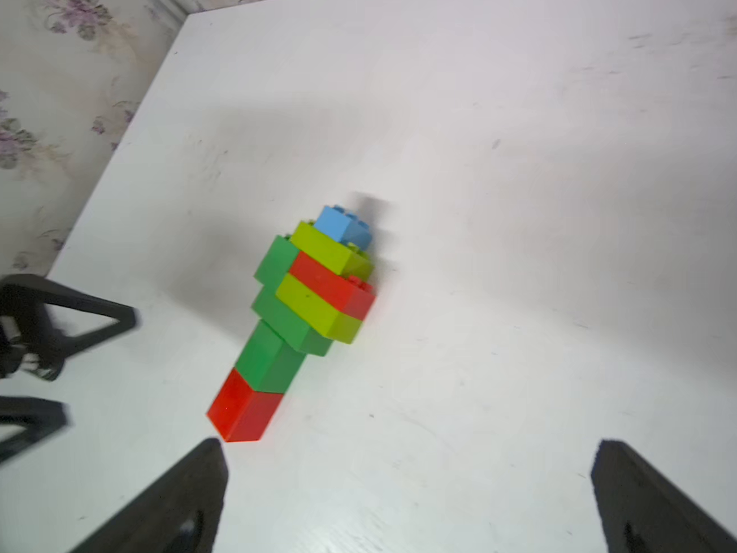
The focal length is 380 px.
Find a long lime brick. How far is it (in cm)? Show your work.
Pixel: (330, 323)
Edge pixels: (279, 286), (354, 336)
Apparent size = sqrt((354 - 279)^2 + (336 - 286)^2) = 90 px
Real size: about 6.9 cm
Depth = focal length * real size / apparent size = 380 * 6.9 / 90 = 29.1 cm
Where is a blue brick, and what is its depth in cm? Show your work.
Pixel: (338, 224)
Edge pixels: (320, 213), (370, 242)
Apparent size = sqrt((370 - 320)^2 + (242 - 213)^2) = 58 px
Real size: about 4.4 cm
Depth = focal length * real size / apparent size = 380 * 4.4 / 58 = 28.8 cm
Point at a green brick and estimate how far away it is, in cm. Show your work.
Pixel: (267, 365)
Edge pixels: (244, 347), (294, 376)
Apparent size = sqrt((294 - 244)^2 + (376 - 347)^2) = 58 px
Real size: about 4.4 cm
Depth = focal length * real size / apparent size = 380 * 4.4 / 58 = 28.8 cm
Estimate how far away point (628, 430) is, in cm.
19.7
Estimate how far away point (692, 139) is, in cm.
23.1
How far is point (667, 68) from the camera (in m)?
0.25
